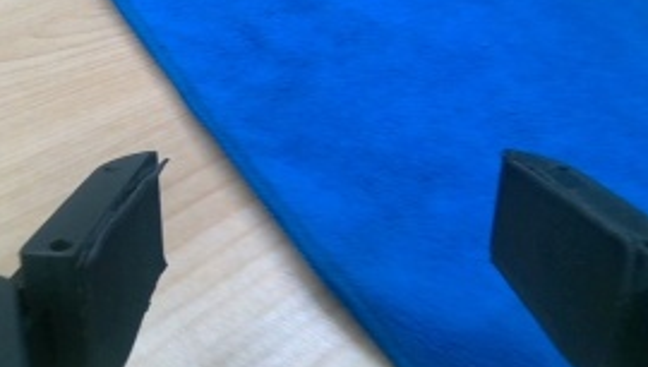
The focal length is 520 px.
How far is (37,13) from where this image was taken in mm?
215

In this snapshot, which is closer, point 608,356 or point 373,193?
point 608,356

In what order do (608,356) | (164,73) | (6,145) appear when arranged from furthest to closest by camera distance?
(164,73)
(6,145)
(608,356)

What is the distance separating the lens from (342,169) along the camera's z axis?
0.182m

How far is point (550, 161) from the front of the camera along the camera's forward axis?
100 mm

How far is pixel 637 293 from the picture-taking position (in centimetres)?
7.5

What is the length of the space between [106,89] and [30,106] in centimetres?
2.9

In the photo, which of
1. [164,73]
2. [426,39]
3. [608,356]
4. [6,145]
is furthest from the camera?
[426,39]

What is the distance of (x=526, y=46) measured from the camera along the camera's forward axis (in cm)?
22.5

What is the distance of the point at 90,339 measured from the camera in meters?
0.069

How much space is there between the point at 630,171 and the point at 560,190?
0.411 feet

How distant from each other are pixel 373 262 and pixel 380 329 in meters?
0.021

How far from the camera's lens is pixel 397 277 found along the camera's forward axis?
162 mm

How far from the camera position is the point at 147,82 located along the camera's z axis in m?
0.198

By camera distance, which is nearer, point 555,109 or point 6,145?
point 6,145

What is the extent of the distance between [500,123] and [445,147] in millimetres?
26

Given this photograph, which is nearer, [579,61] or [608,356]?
[608,356]

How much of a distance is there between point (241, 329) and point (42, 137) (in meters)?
0.102

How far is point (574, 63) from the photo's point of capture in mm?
223

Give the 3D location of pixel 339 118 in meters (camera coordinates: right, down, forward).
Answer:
(0.005, -0.024, 0.194)

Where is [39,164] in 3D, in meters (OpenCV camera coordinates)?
(-0.100, -0.007, 0.174)

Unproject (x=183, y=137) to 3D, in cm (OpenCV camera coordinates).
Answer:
(-5.1, -1.7, 18.5)
